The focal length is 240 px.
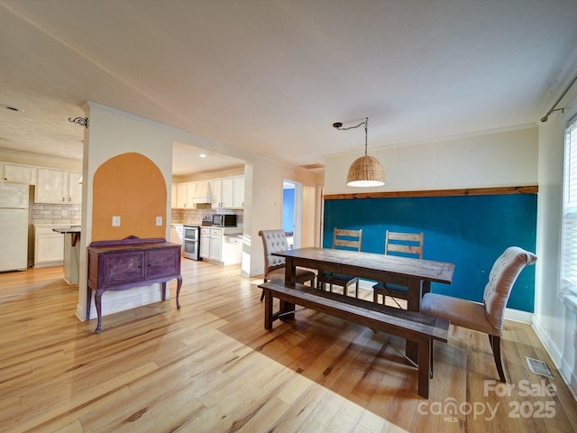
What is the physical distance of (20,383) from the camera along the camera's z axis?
165 centimetres

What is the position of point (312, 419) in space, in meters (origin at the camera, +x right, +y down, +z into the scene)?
(0.14, 1.22, 1.42)

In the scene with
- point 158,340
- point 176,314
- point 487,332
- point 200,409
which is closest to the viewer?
point 200,409

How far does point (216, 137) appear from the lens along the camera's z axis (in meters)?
3.59

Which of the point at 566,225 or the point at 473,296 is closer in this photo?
the point at 566,225

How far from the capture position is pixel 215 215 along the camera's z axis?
6.02 m

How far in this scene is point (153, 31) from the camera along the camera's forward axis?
4.99 feet

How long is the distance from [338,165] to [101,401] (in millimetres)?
4165

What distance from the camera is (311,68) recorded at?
6.15 ft

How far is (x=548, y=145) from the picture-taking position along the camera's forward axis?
2.52m

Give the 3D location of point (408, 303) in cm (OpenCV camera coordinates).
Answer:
(104, 76, 205)

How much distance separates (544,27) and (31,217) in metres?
7.80

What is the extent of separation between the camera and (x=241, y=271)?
4.80 m

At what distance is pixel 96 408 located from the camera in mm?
1457

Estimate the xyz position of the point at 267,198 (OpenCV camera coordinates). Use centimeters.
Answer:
(-43, -36, 485)

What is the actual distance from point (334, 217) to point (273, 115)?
2.27 meters

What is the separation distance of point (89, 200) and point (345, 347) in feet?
10.1

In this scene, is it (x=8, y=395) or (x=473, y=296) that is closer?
(x=8, y=395)

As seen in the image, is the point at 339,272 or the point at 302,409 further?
the point at 339,272

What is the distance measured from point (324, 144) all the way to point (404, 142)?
4.01ft

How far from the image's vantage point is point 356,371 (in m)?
1.88

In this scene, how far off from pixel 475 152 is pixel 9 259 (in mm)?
7826

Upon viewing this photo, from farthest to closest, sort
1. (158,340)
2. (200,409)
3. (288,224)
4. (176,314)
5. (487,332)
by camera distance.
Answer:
(288,224), (176,314), (158,340), (487,332), (200,409)
